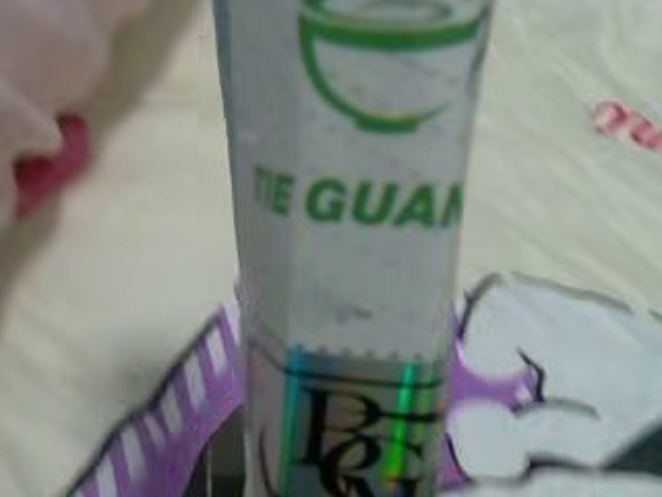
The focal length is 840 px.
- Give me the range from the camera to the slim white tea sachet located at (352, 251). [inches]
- 2.1 inches
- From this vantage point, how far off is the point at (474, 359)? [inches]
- 9.7 inches
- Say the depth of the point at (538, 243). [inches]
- 11.8 inches
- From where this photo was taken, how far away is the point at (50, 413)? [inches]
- 7.8 inches
